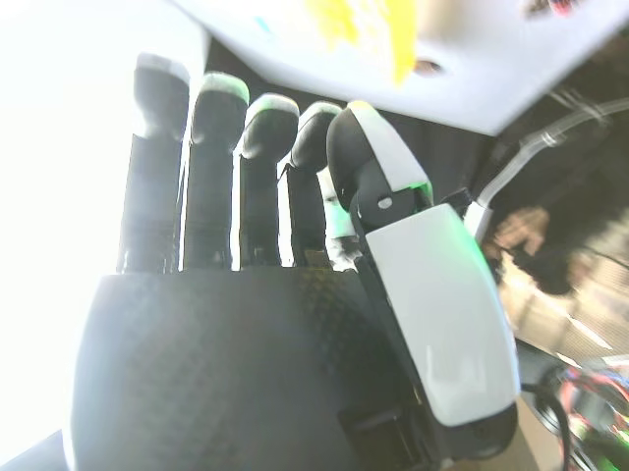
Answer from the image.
Query: how far apart the spot at pixel 56,142 and the spot at pixel 202,66
(Unit: inches) A rough figure will do. Number only.
Result: 12
Query: How distant is the spot at pixel 8,202 from the spot at pixel 233,30 (inches)? A rough figure will do. Number only.
Result: 17
Query: Distance from camera to the spot at pixel 48,236: does it exceed 7.7 inches? Return a boolean.
Result: True
Query: Find the distance between the spot at pixel 8,202 and the camera. (Unit: inches) A rough figure will do. Number only.
Result: 15
Query: From the camera, how far is the spot at pixel 233,30 (inches)? A rough figure will do. Number only.
Result: 21
Query: What is the depth value of the spot at pixel 83,180 (inches)? A rough figure will do. Number only.
Result: 18
Query: the spot at pixel 202,66 or the spot at pixel 56,142 nearer to camera
Result: spot at pixel 56,142
